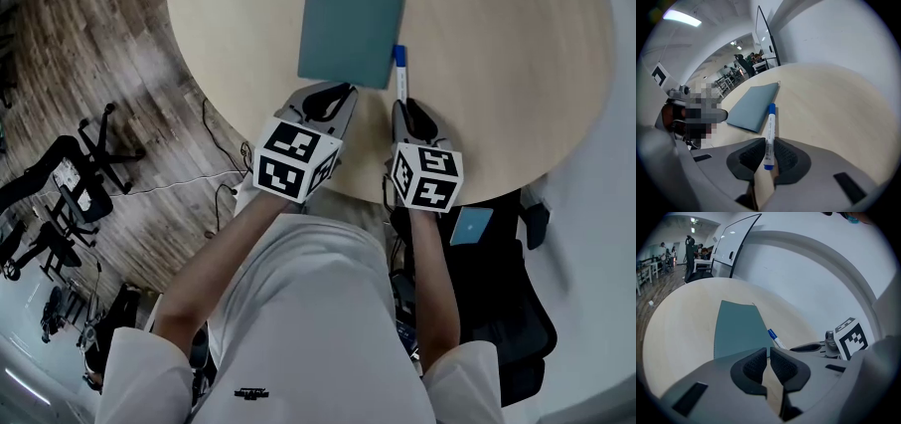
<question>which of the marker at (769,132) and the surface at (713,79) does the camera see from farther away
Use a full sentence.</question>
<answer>From the camera's viewpoint, the farther of the marker at (769,132) and the surface at (713,79) is the surface at (713,79).</answer>
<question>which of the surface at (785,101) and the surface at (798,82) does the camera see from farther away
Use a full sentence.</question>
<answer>From the camera's viewpoint, the farther of the surface at (785,101) and the surface at (798,82) is the surface at (798,82).</answer>
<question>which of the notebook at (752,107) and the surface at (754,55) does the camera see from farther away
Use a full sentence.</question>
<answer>From the camera's viewpoint, the farther of the notebook at (752,107) and the surface at (754,55) is the surface at (754,55).</answer>
